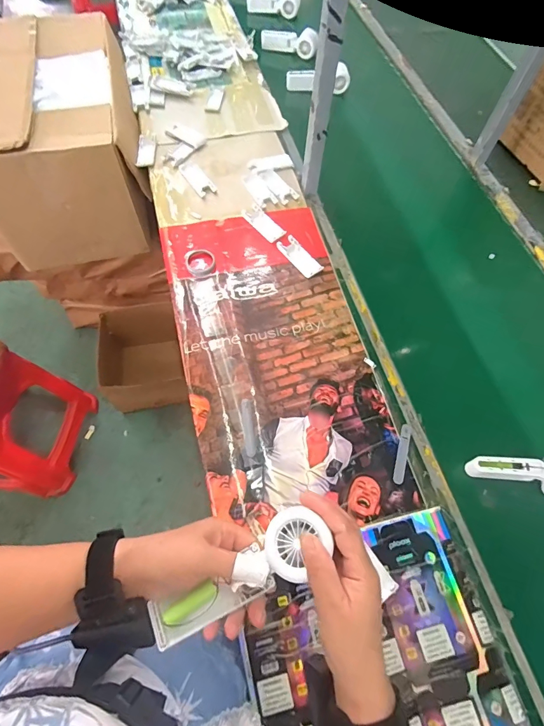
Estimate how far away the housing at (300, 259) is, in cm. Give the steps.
Edge pixels: (279, 240), (314, 276)
Real size ≈ 10.0 cm
Apparent size = √((314 − 279)² + (276 − 240)²) = 50 px
Focal length ≈ 380 px
Distance from the camera = focal length × real size ÷ apparent size = 380 × 10.0 ÷ 50 = 76.0 cm
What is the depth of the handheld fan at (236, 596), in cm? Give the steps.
Edge pixels: (155, 643), (325, 525)
Real size ≈ 17.6 cm
Apparent size = √((325 − 155)² + (643 − 525)²) = 207 px
Distance from the camera = focal length × real size ÷ apparent size = 380 × 17.6 ÷ 207 = 32.3 cm
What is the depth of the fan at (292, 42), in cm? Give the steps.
Edge pixels: (261, 43), (317, 43)
Real size ≈ 16.7 cm
Apparent size = 317 − 261 = 56 px
Distance from the camera = focal length × real size ÷ apparent size = 380 × 16.7 ÷ 56 = 113.3 cm
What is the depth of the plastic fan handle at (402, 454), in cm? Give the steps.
Edge pixels: (407, 424), (397, 485)
Real size ≈ 9.7 cm
Apparent size = √((407 − 397)² + (485 − 424)²) = 62 px
Distance from the camera = focal length × real size ÷ apparent size = 380 × 9.7 ÷ 62 = 59.5 cm
